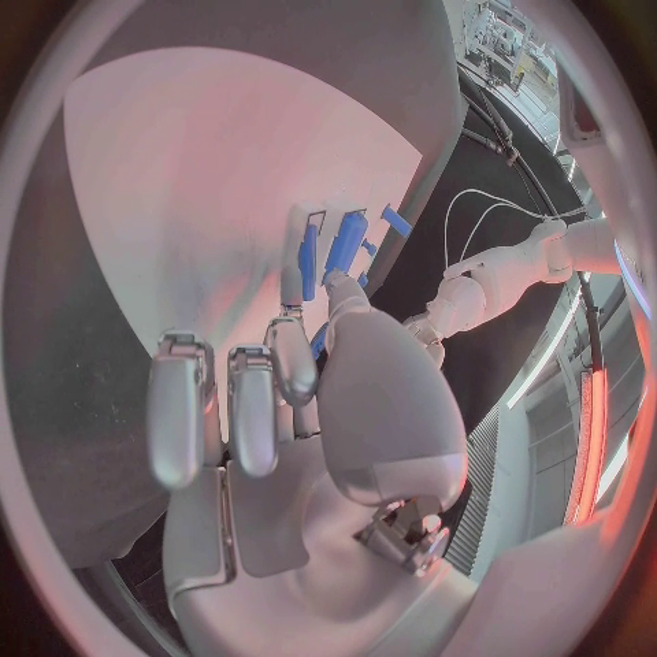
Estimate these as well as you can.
So how far away from us is the point at (401, 184) in this picture, in inches?
Answer: Its depth is about 9.4 in.
which of the point at (248, 333) and the point at (318, 333) does the camera see from farther away
Answer: The point at (318, 333) lies farther out.
Relative to the camera, is the point at (271, 151) nearer than the point at (400, 129)?
Answer: yes
What's the distance between the point at (318, 333) and the point at (401, 184), in inches?
Answer: They're about 10.1 in apart.
Please verify whether the lens is less than 3 in from the point at (367, 185).
Answer: no
distance camera the point at (305, 184)
Report lengths in inches.
Answer: 4.3 in, roughly.
how far is the point at (248, 333) from the point at (400, 129) in real life
Report lengths in inches.
Answer: roughly 9.1 in
